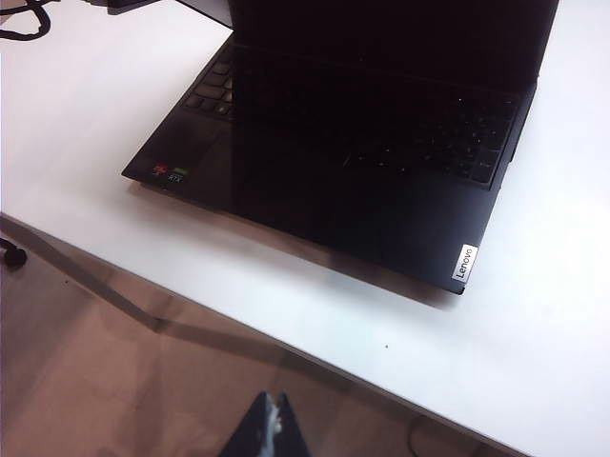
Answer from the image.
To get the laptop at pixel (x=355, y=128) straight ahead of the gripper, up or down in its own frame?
In the gripper's frame, pointing straight at the laptop at pixel (x=355, y=128) requires the gripper to move down.
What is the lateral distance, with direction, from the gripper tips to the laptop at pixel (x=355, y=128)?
Should be 4.6 cm to the right.
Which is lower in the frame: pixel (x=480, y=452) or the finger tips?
In the frame, pixel (x=480, y=452) appears lower than the finger tips.
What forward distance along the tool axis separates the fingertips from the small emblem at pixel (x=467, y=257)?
21.9 cm more.
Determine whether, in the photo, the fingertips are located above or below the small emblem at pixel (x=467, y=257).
The fingertips appear below the small emblem at pixel (x=467, y=257) in the photo.
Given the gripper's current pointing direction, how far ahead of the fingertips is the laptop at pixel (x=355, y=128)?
Looks like 35.9 cm.
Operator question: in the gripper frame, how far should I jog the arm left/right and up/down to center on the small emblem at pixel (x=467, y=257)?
The gripper should go 12.8 cm to the right and 11.7 cm down.
